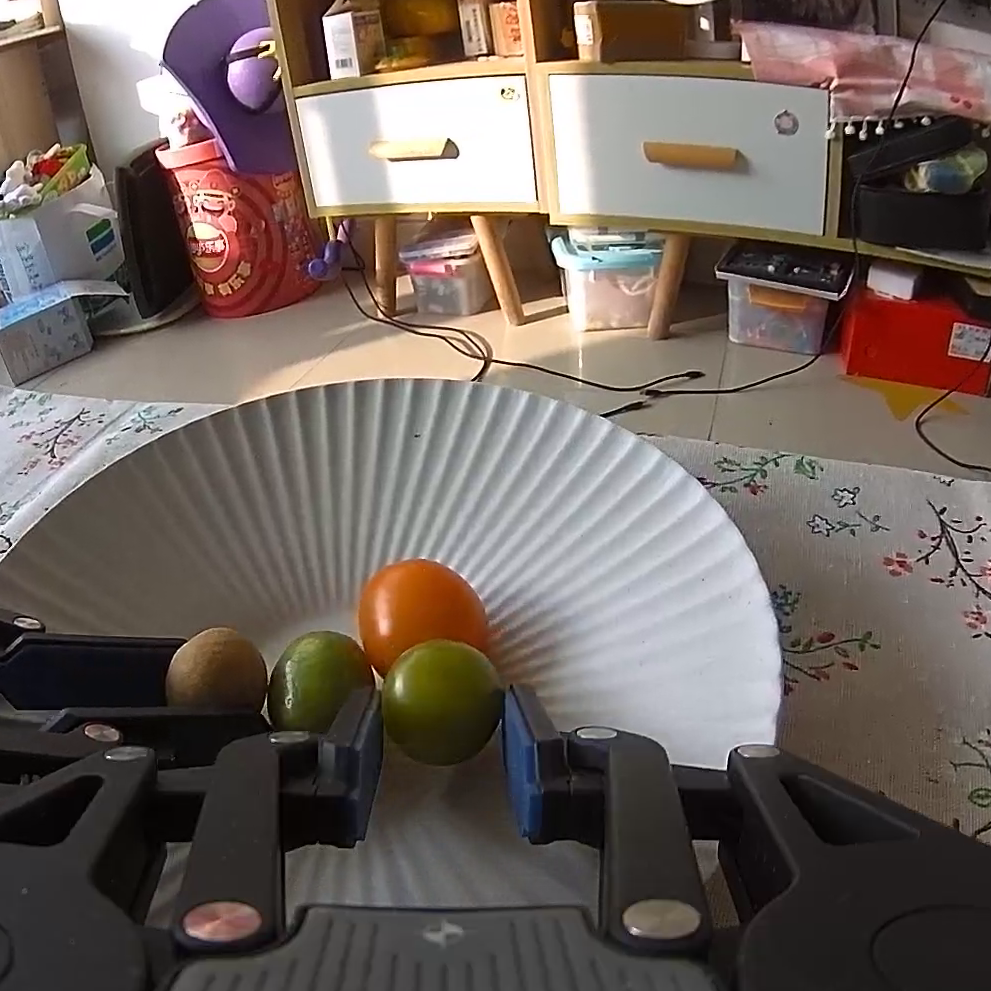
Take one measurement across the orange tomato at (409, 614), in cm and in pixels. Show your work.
Real size: about 2.9 cm
Opposite edges: (359, 625), (479, 599)
Size in pixels = sqrt((479 - 359)^2 + (625 - 599)^2) = 123 px
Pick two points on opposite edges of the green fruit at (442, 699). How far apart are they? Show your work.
Real size: about 2.4 cm
Opposite edges: (442, 640), (442, 765)
Size in pixels = 765 - 640 = 125 px
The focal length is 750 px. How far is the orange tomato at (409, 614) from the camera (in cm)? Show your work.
Distance from the camera = focal length * real size / size in pixels = 750 * 2.9 / 123 = 17.7 cm
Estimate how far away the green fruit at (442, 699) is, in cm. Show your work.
Distance from the camera = focal length * real size / size in pixels = 750 * 2.4 / 125 = 14.4 cm
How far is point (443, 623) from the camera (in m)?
0.172
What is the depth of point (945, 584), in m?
0.188
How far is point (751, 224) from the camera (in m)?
0.825
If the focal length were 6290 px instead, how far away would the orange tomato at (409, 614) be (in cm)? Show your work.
Distance from the camera = focal length * real size / size in pixels = 6290 * 2.9 / 123 = 148.3 cm
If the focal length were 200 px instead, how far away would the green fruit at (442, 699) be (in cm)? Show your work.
Distance from the camera = focal length * real size / size in pixels = 200 * 2.4 / 125 = 3.8 cm
